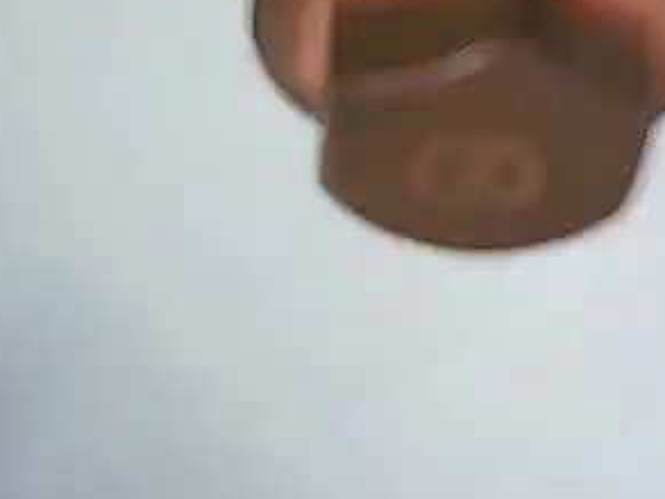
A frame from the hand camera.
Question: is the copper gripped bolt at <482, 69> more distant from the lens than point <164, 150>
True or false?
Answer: false

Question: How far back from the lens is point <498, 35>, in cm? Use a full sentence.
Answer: Relative to the camera, point <498, 35> sits at a depth of 6.3 cm.

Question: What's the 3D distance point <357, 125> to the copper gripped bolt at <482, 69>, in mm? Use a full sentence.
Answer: As the crow flies, point <357, 125> to the copper gripped bolt at <482, 69> is 9 mm.

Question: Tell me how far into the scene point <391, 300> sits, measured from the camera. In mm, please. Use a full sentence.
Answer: Seen from the camera, point <391, 300> lies at a depth of 279 mm.

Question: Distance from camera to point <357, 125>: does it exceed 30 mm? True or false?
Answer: true

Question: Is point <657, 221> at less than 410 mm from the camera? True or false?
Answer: true

